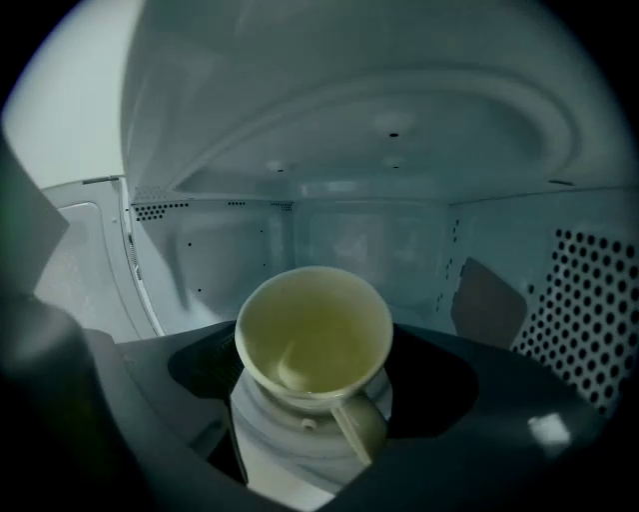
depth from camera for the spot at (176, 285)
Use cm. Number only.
14.3
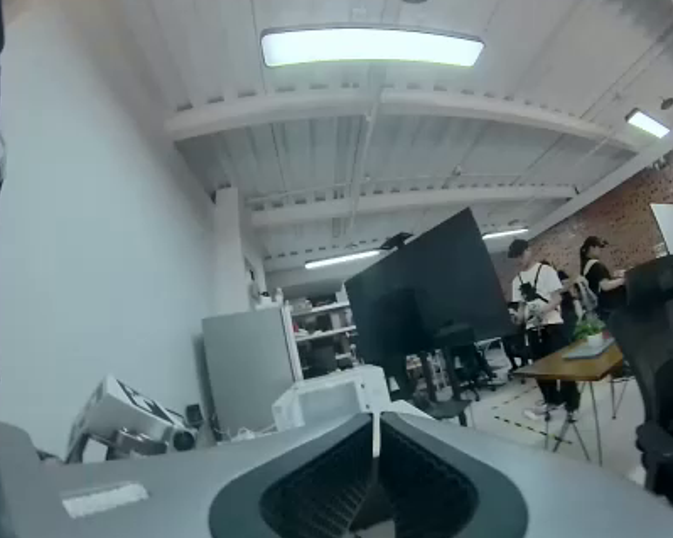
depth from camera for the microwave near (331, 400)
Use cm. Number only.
112.2
